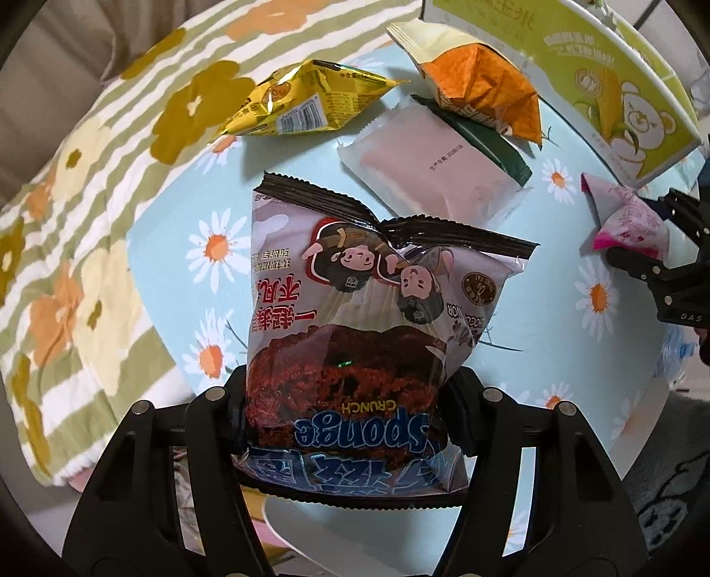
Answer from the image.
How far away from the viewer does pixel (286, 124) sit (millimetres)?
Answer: Roughly 146 millimetres
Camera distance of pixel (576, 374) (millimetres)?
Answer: Roughly 141 millimetres
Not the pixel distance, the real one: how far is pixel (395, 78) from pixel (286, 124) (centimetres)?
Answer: Roughly 12.5 centimetres
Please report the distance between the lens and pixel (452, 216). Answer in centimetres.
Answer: Roughly 13.0 centimetres
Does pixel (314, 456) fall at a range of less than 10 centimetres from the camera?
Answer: Yes
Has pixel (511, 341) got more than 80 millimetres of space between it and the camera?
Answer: Yes
